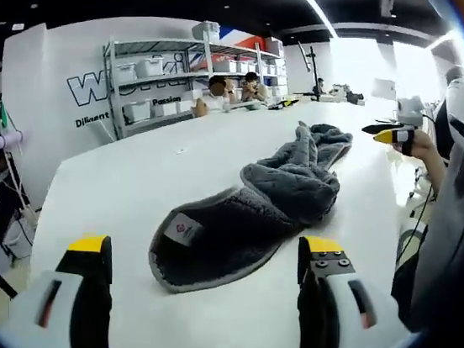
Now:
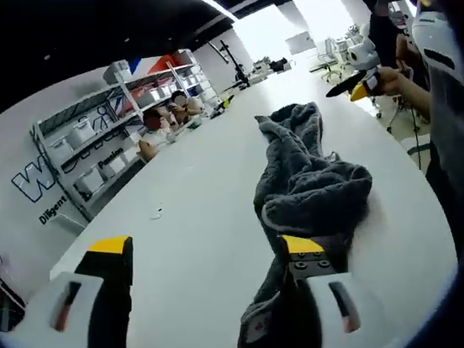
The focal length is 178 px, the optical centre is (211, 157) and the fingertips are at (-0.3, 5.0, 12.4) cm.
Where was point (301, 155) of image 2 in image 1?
[304, 156]
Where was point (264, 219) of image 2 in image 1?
[241, 172]
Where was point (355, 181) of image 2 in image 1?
[322, 183]
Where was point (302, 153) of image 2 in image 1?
[306, 156]
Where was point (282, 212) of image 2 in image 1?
[253, 171]
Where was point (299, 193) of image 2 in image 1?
[276, 169]
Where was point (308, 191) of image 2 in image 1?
[283, 171]
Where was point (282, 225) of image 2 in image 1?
[249, 181]
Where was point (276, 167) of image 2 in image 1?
[282, 155]
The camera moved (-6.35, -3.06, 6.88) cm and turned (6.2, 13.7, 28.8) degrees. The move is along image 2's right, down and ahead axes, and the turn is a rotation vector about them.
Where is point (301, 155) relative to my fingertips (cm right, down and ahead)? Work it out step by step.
In image 1: (304, 156)
Lens distortion: large, but it has little effect on this depth
Corrected for the turn = (304, 156) rotated by (-6.2, -13.7, -28.8) degrees = (250, 143)
Parallax in x = 250 − 301 = -51 px
Pixels from centre = 250 − 211 = 39 px
Depth = (focal length × move right − pixels from centre × move ahead) / parallax = (178 × (-6.35) − 39 × 6.88) / (-51) = (-1130.3 − 268.32) / (-51) = -1398.62 / (-51) = 27.4 cm
Right of the camera ≈ 15.1 cm
Down from the camera ≈ -0.4 cm
From the fingertips = (right, down, depth) − fingertips = (15.1, -0.4, 27.4) − (-0.3, 5.0, 12.4) = (15.4, -5.4, 15.0) cm
Between the fingers? no
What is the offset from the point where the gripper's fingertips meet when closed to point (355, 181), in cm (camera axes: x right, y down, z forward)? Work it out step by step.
In image 1: (322, 183)
Lens distortion: too large to triangulate
Estimated depth ≈ 14.3 cm
Right of the camera ≈ 15.5 cm
Down from the camera ≈ 2.5 cm
From the fingertips = (right, down, depth) − fingertips = (15.5, 2.5, 14.3) − (-0.3, 5.0, 12.4) = (15.8, -2.5, 1.9) cm
Between the fingers? no
